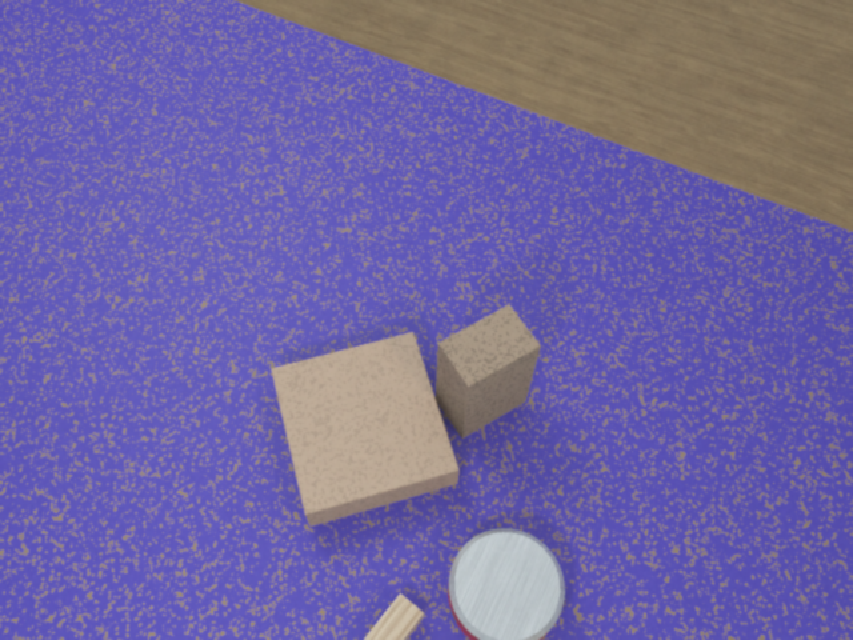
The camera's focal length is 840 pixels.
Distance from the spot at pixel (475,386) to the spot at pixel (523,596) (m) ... 0.156
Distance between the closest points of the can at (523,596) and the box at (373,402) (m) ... 0.051
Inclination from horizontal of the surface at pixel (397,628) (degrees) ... 0
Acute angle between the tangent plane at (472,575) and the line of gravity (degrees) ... 90
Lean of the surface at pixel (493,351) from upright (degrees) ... 90
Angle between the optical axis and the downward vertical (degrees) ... 29
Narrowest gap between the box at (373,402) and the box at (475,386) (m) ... 0.005
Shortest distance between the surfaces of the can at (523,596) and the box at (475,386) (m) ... 0.087
